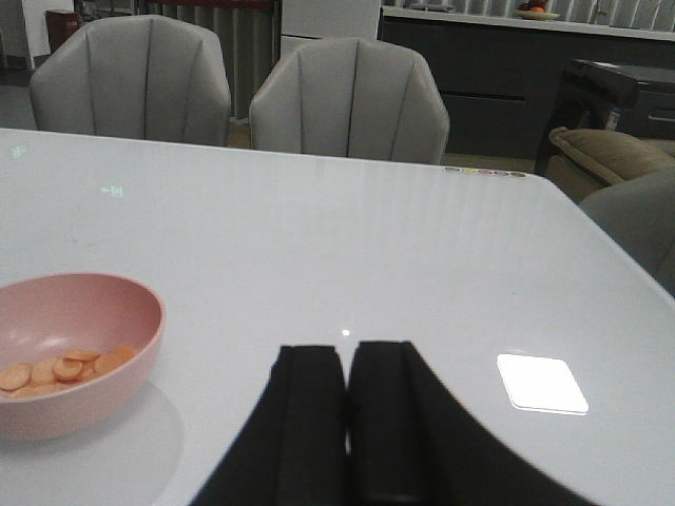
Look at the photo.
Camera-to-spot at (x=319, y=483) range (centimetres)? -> 7.2
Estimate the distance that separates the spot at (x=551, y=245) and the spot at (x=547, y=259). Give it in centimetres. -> 4.5
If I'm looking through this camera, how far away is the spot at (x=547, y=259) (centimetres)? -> 60.5
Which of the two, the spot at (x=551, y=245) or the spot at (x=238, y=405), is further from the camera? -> spot at (x=551, y=245)
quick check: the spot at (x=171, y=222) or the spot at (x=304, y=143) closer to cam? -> spot at (x=171, y=222)
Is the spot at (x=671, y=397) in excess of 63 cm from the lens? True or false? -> false
